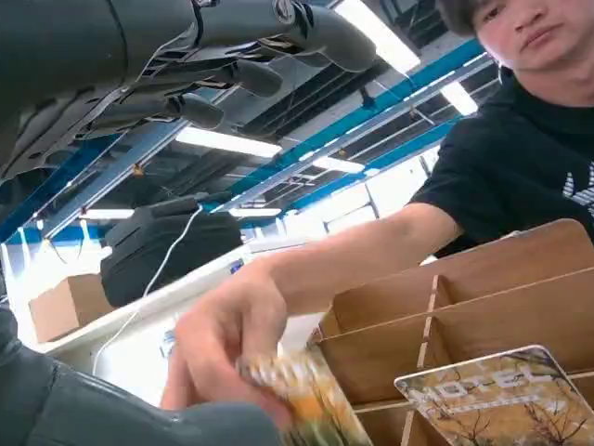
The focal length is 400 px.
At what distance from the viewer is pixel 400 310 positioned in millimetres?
313

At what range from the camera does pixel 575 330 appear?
0.227 metres

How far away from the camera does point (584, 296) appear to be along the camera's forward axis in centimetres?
22.4

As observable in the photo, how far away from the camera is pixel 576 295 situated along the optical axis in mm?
225

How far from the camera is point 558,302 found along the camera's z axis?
23.0cm

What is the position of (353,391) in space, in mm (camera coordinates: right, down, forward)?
(40, 122, 289)

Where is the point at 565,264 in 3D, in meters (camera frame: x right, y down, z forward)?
(0.174, 0.027, 0.265)

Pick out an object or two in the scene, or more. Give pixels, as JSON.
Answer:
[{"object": "patterned card", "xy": [306, 402]}]

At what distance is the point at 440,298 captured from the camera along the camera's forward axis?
28.5cm

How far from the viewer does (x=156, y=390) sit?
917mm

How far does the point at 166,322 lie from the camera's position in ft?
2.939
